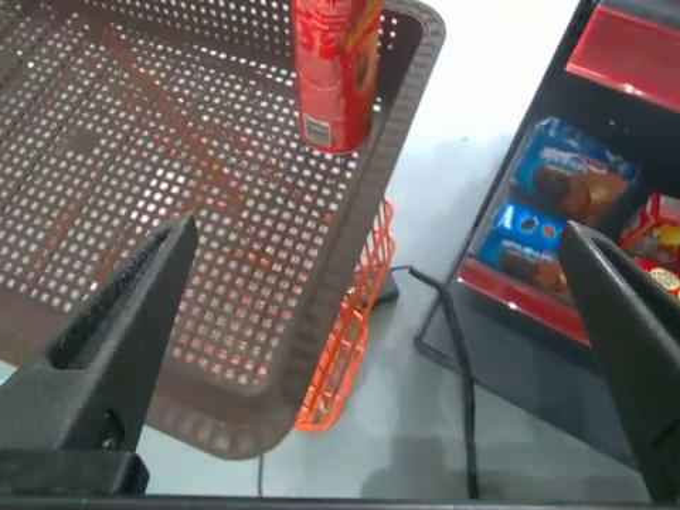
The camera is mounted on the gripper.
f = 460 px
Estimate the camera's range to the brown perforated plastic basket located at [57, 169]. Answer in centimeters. Roughly 40.2 cm from the viewpoint.
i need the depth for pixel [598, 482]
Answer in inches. 38.7 in from the camera.
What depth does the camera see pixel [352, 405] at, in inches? Estimated at 41.0 in.
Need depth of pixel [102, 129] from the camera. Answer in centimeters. Looks like 42.0 cm.
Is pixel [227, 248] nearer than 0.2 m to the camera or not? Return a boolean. False
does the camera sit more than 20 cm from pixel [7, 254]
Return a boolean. True
